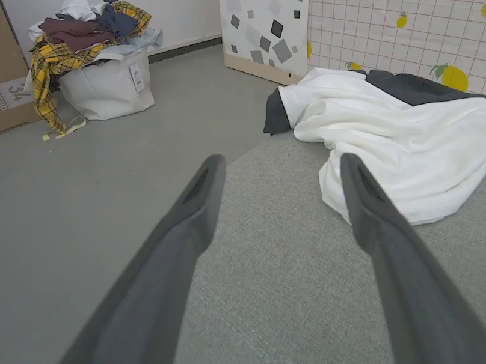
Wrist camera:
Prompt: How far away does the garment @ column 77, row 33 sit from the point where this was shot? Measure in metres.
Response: 1.007 m

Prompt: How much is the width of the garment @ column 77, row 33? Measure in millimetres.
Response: 103 mm

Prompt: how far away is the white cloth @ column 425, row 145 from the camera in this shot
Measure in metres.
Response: 0.303 m

